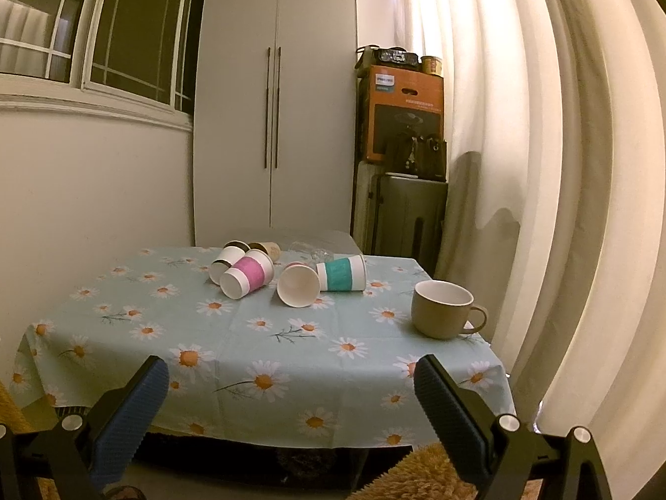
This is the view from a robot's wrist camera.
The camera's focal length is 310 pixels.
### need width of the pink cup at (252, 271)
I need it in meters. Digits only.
0.063

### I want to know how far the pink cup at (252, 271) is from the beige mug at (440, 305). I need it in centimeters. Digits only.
33.2

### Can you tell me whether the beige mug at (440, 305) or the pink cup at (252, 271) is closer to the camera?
beige mug

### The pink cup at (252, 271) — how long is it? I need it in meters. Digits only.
0.111

